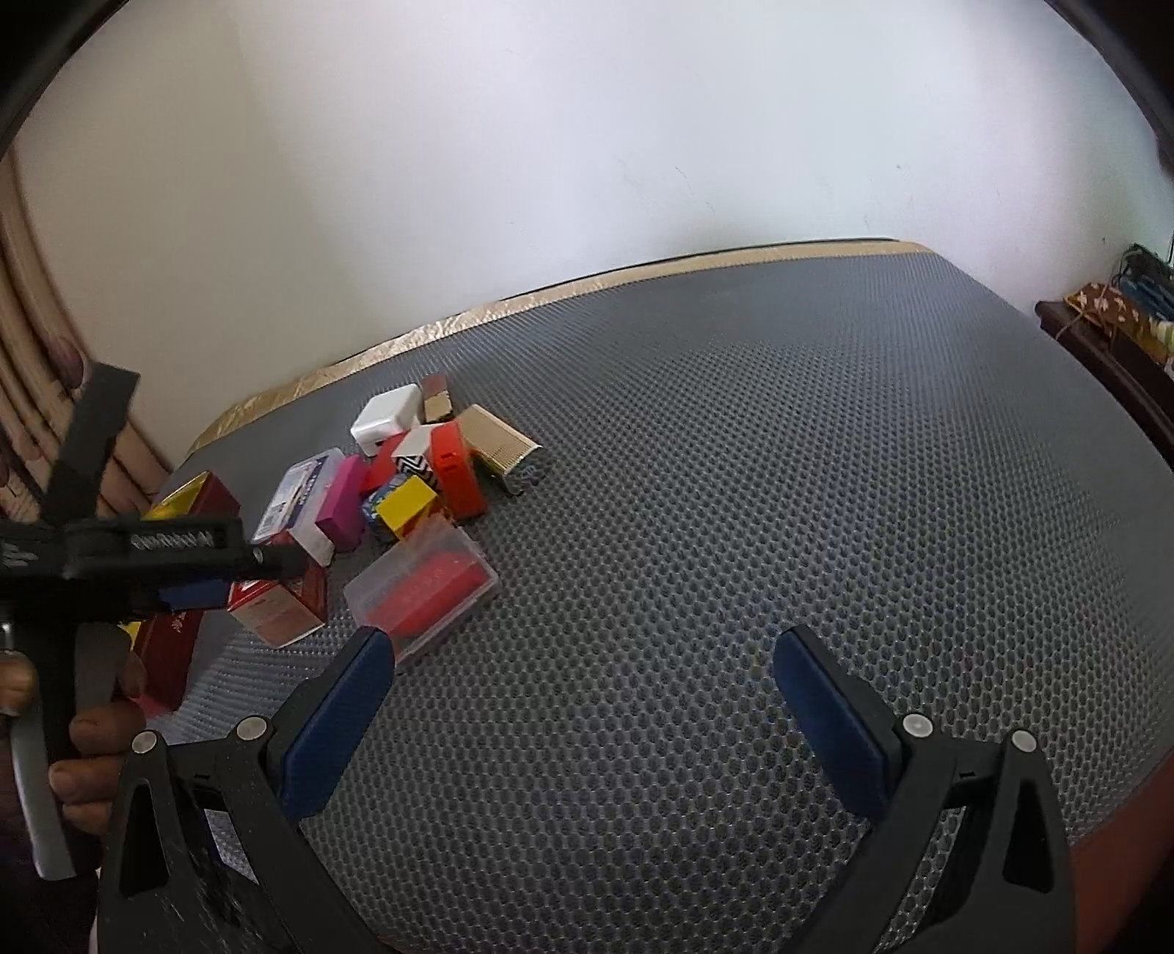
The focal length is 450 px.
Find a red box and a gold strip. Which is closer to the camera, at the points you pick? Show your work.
Red box: pixel (454, 472), depth ≈ 22.0 cm
Gold strip: pixel (258, 405), depth ≈ 54.3 cm
Compare the depths: 22.0 < 54.3
Closer to the camera: red box
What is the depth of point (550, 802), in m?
0.138
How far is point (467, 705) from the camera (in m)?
0.175
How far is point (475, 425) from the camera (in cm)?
27.7
